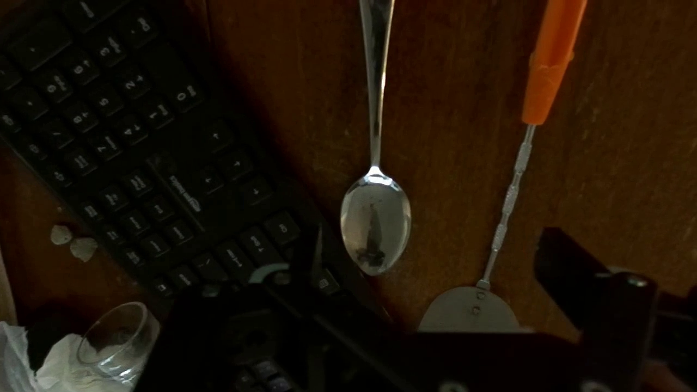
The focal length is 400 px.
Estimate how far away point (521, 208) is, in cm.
25.0
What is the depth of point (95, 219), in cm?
24.8
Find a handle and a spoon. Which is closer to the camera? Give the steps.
Handle: pixel (552, 55), depth ≈ 19.6 cm
Spoon: pixel (376, 210), depth ≈ 25.1 cm
Compare the depths: 19.6 < 25.1
Closer to the camera: handle
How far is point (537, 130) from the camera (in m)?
0.228
